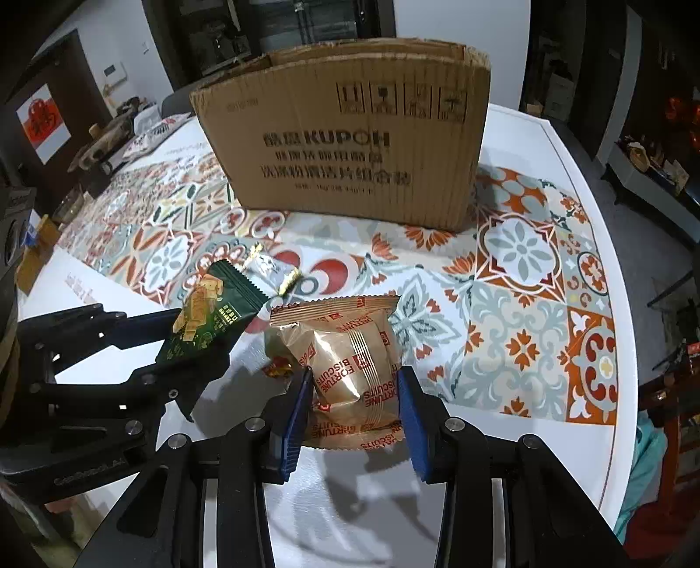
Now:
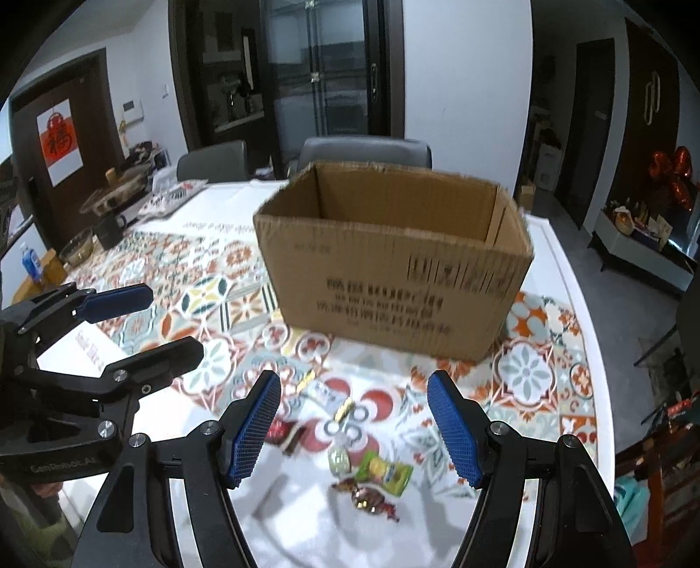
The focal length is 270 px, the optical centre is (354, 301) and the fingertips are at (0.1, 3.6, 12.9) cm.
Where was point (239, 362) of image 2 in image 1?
[195, 252]
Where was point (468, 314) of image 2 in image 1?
[425, 153]
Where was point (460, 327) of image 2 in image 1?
[420, 173]
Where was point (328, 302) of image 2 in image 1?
[271, 165]
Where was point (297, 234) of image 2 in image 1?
[226, 95]
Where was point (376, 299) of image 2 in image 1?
[316, 149]
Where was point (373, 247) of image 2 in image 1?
[297, 84]
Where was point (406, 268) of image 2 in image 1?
[336, 100]
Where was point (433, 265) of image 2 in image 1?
[364, 90]
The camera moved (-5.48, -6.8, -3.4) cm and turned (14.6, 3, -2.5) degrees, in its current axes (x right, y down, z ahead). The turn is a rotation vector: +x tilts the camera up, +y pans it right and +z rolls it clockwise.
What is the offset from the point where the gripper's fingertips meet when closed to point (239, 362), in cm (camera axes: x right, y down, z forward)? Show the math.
Match in image 1: (195, 252)
Lens distortion: too large to triangulate
Estimated depth ≈ 28.9 cm
Right of the camera ≈ -13.3 cm
Down from the camera ≈ 7.2 cm
Offset = (right, down, depth) − fingertips = (-13.3, 7.2, 28.9) − (0.1, 3.6, 12.9) = (-13.4, 3.6, 16.0) cm
Between the fingers? no
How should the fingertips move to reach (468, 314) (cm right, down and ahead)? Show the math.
Match in image 1: (425, 153)
Lens distortion: too large to triangulate
Estimated depth ≈ 21.9 cm
Right of the camera ≈ 9.9 cm
Down from the camera ≈ 1.2 cm
Offset = (right, down, depth) − fingertips = (9.9, 1.2, 21.9) − (0.1, 3.6, 12.9) = (9.8, -2.4, 9.0) cm
Between the fingers? no
